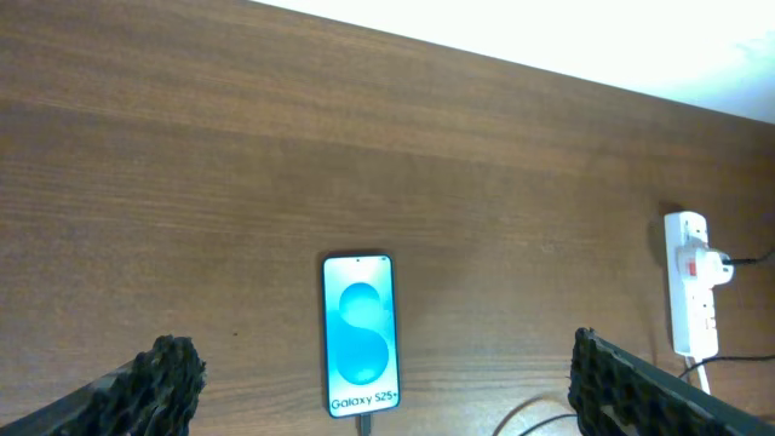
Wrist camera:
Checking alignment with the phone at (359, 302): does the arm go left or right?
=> left
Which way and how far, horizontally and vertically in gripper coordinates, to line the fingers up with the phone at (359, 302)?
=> 1.2 in to the left / 7.3 in down
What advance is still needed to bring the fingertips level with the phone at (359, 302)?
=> 10.1 in
